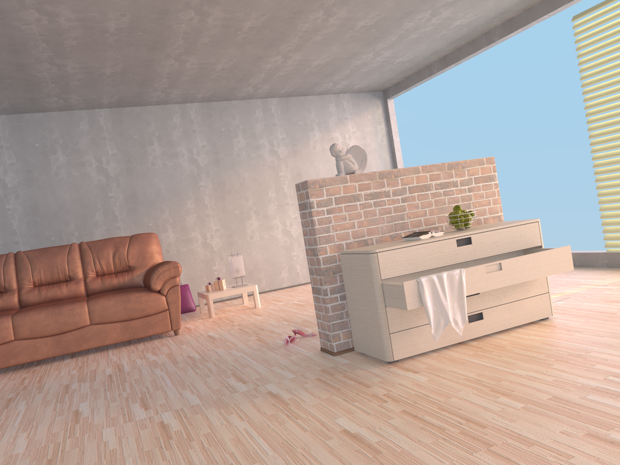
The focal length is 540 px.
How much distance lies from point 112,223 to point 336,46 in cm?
320

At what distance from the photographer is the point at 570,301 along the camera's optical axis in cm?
365

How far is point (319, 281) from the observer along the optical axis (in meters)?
3.22

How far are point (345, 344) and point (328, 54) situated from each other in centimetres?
338

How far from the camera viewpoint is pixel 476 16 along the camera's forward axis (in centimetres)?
505

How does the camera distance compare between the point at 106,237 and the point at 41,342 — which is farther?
the point at 106,237

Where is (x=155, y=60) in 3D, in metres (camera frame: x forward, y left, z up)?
(4.87, 1.40, 1.56)

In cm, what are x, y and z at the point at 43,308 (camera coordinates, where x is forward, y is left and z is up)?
(438, 218, -62)

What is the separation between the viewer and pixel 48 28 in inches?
151

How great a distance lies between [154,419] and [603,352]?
212 cm

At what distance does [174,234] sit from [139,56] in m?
2.35

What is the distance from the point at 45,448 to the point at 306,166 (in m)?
5.21

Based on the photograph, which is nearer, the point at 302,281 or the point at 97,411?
the point at 97,411

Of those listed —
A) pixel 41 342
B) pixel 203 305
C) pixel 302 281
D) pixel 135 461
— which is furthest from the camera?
pixel 302 281

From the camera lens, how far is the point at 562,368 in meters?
2.36

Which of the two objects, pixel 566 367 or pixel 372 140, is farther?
pixel 372 140

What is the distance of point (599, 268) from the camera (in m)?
4.75

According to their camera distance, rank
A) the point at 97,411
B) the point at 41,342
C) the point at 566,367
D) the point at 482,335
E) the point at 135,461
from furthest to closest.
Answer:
the point at 41,342 → the point at 482,335 → the point at 97,411 → the point at 566,367 → the point at 135,461

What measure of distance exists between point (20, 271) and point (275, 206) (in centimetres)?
307

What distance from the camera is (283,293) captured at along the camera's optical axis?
6.46 metres

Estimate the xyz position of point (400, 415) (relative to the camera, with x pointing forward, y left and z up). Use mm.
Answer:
(2122, -358, -724)

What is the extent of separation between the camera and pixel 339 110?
7.35 metres

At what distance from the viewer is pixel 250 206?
268 inches
